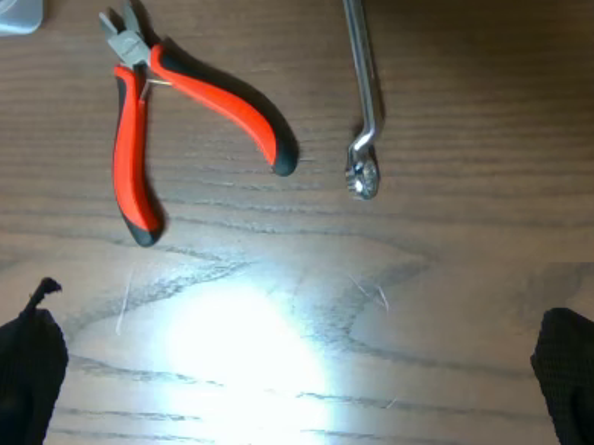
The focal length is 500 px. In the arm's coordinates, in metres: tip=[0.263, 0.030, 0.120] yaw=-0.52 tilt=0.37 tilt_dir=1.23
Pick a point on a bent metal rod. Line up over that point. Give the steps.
Bent metal rod: pixel (357, 49)
Where the gripper would land: (317, 227)
Error right in the picture ≈ 0.017 m
Error up in the picture ≈ 0.079 m
Picture right, in the arm's axes = (cos(yaw), sin(yaw)) = (cos(-0.52), sin(-0.52)) = (0.868, -0.497)
Picture up, in the arm's axes = (-sin(yaw), cos(yaw)) = (0.497, 0.868)
Move = error right × picture right + error up × picture up = 0.017 × (0.868, -0.497) + 0.079 × (0.497, 0.868) = (0.054, 0.060) m
Goal = tip + move = (0.263, 0.030) + (0.054, 0.060) = (0.317, 0.090) m
Distance to move = √(0.054² + 0.060²) = 0.081 m
Lined up already (within 0.02 m)? 0.081 ≥ 0.02, so no
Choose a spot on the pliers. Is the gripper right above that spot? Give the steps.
Pliers: pixel (217, 96)
Where the gripper would land: (317, 227)
Error right in the picture ≈ -0.044 m
Error up in the picture ≈ 0.058 m
Picture right, in the arm's axes = (cos(yaw), sin(yaw)) = (cos(-0.52), sin(-0.52)) = (0.868, -0.497)
Picture up, in the arm's axes = (-sin(yaw), cos(yaw)) = (0.497, 0.868)
Move = error right × picture right + error up × picture up = -0.044 × (0.868, -0.497) + 0.058 × (0.497, 0.868) = (-0.009, 0.072) m
Goal = tip + move = (0.263, 0.030) + (-0.009, 0.072) = (0.254, 0.102) m
Distance to move = √((-0.009)² + 0.072²) = 0.073 m
Lined up (within 0.02 m)? 0.073 ≥ 0.02, so no
